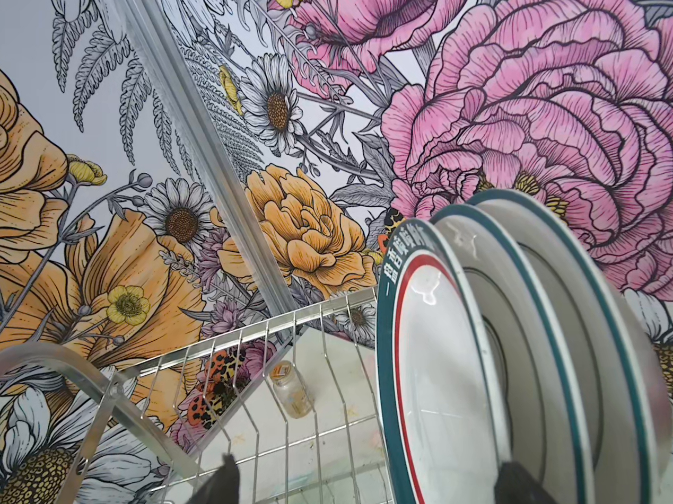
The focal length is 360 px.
What is the separation between the fingertips and the plate at (422, 381)?
(A) 57 mm
(B) 245 mm
(C) 119 mm
(C) 119 mm
